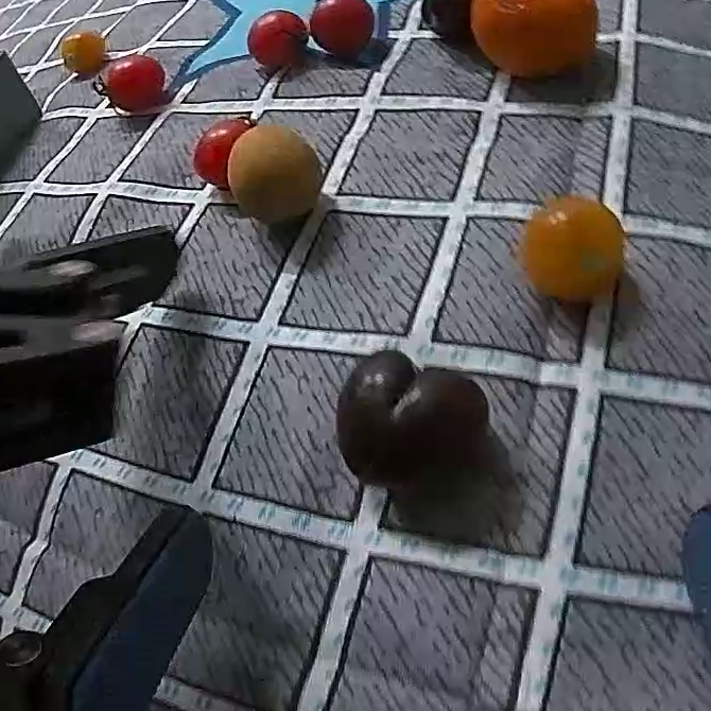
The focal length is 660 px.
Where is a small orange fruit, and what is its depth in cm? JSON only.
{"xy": [574, 247], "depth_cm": 13.6}
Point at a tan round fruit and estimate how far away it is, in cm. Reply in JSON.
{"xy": [275, 173], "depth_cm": 15.6}
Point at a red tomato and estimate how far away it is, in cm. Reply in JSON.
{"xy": [219, 146], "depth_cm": 17.0}
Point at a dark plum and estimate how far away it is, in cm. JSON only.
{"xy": [413, 426], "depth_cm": 11.5}
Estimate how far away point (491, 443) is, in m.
0.131
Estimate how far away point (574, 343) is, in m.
0.141
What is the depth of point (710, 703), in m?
0.098
